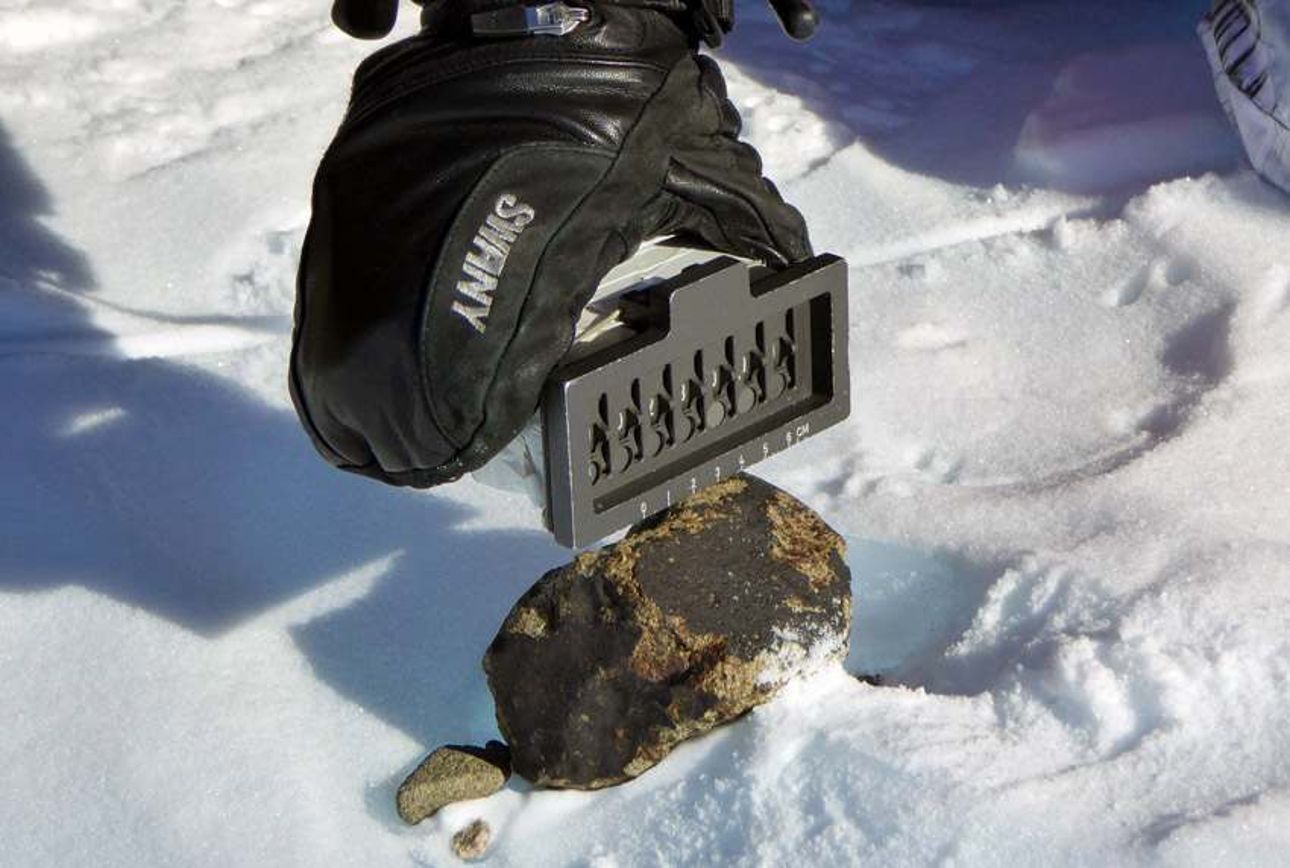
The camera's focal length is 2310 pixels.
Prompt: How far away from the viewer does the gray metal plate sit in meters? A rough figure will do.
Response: 0.82 m.

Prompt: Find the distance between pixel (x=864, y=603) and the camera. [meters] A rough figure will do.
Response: Looks like 0.93 m.

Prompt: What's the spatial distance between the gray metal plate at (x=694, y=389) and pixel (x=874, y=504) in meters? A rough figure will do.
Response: The distance is about 0.17 m.

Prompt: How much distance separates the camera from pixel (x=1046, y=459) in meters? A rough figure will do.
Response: The depth is 1.00 m.

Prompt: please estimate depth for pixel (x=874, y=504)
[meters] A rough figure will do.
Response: Its depth is about 0.97 m.

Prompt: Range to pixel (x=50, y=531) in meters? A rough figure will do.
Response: Maybe 0.97 m.

